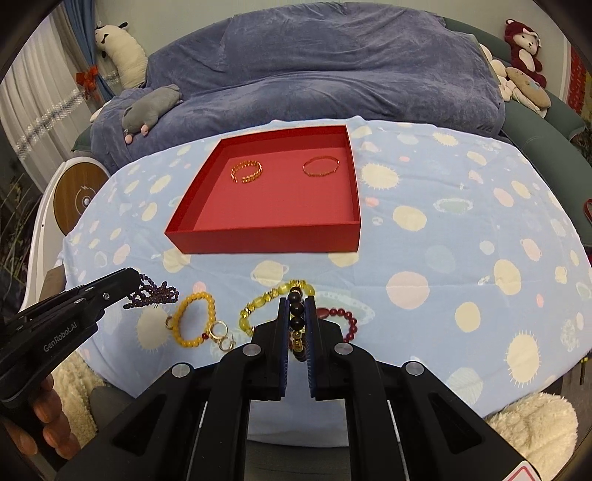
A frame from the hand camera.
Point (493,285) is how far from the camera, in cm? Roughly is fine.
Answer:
Approximately 20 cm.
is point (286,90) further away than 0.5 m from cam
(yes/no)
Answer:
Yes.
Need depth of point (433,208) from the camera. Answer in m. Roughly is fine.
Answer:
Approximately 0.28 m.
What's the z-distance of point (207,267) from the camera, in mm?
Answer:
Approximately 279 mm.
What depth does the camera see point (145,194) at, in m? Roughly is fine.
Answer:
Approximately 0.43 m.
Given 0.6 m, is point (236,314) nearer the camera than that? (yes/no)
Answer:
Yes.
